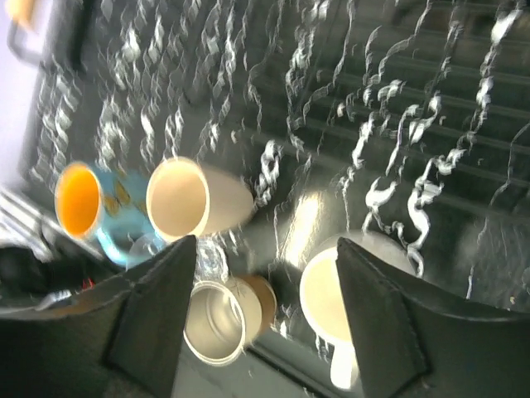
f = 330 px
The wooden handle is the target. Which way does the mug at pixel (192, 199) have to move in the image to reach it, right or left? left
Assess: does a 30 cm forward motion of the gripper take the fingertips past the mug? yes
